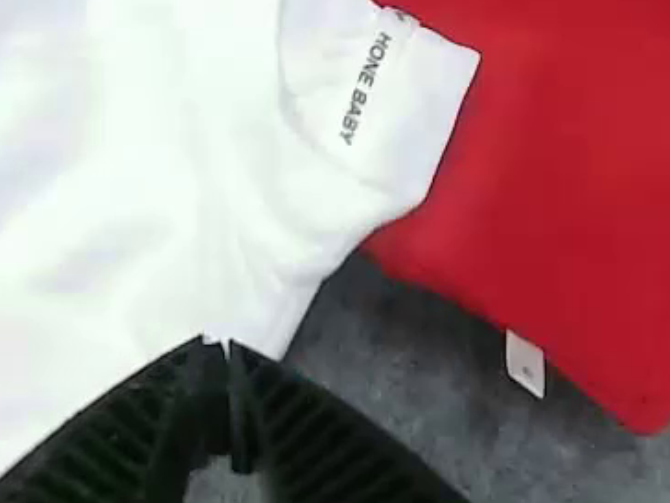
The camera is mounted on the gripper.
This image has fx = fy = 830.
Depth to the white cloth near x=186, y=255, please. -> 21.5 centimetres
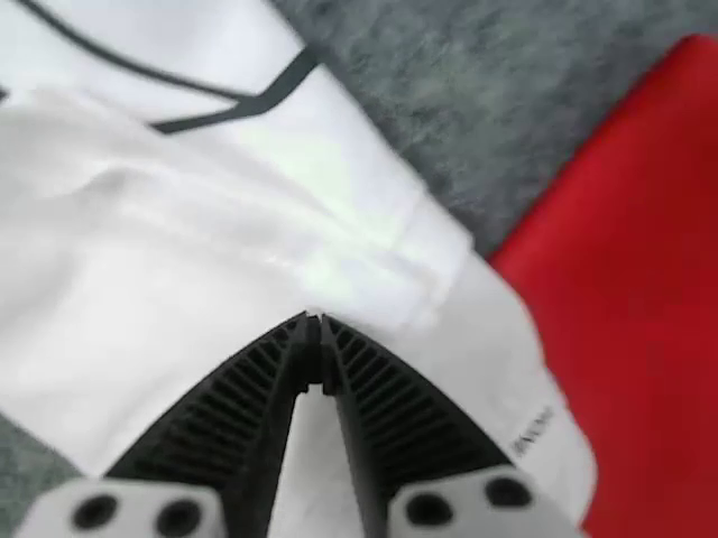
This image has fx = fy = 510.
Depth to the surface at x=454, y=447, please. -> 8.8 centimetres
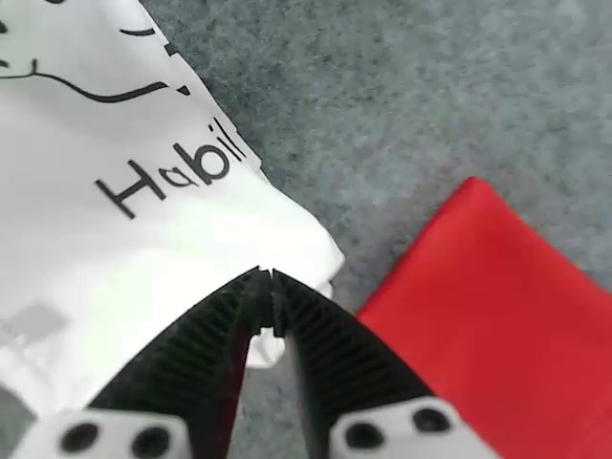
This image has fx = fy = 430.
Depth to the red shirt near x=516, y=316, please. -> 21.9 centimetres
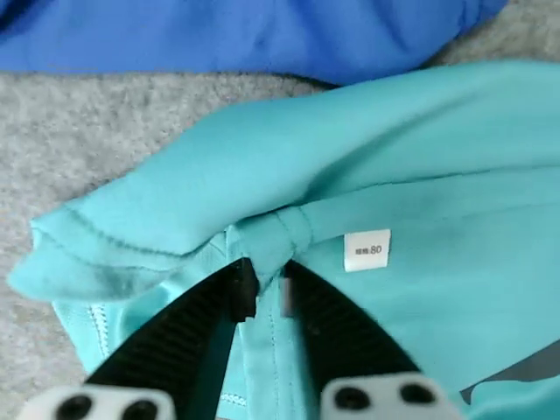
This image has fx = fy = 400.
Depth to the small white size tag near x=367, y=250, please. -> 14.9 centimetres
